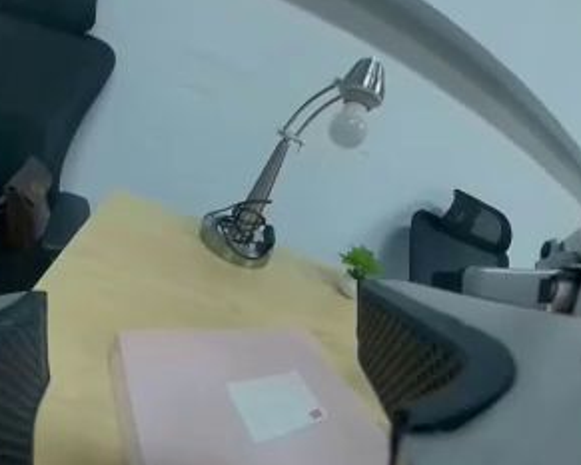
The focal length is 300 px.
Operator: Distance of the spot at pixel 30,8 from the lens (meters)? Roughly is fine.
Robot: 0.45 m.
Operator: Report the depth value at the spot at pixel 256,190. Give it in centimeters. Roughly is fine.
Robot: The spot at pixel 256,190 sits about 56 cm away.
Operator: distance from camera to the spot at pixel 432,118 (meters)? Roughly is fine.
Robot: I'd say 1.09 m.
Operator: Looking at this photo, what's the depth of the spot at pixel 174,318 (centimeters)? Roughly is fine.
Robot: It's roughly 36 cm from the lens.
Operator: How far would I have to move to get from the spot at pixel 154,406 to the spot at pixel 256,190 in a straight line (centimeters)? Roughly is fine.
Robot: approx 41 cm
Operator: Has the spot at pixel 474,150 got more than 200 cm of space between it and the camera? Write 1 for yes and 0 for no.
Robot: 0
